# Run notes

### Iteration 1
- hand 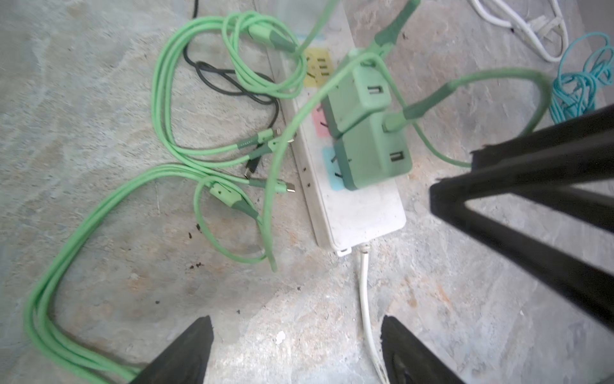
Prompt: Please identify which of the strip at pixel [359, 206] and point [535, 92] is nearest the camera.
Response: The strip at pixel [359, 206]


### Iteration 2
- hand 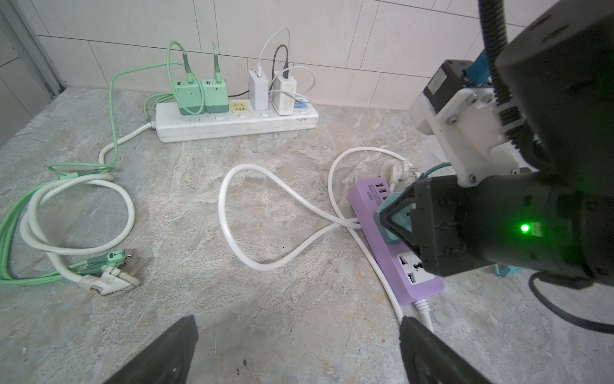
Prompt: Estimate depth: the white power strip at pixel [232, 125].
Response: 39.2 centimetres

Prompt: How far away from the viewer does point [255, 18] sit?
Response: 44.0 centimetres

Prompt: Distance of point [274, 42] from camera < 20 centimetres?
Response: No

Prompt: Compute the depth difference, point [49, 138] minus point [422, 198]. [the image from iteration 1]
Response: -9.6 centimetres

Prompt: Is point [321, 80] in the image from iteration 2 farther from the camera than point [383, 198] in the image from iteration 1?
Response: Yes

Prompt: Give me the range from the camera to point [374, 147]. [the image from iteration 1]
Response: 13.8 centimetres

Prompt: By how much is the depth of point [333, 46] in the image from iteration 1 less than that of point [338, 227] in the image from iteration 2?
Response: 11.4 centimetres

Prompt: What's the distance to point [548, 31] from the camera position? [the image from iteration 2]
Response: 7.7 centimetres

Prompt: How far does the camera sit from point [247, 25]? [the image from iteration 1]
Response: 16.3 centimetres

